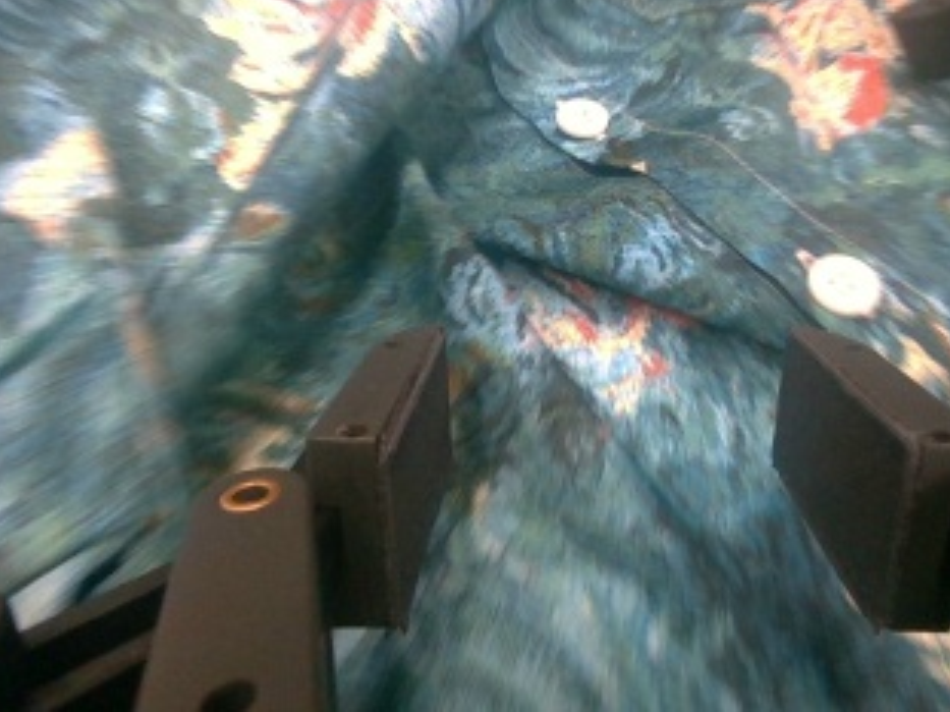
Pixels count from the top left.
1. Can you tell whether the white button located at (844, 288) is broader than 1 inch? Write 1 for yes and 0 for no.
0
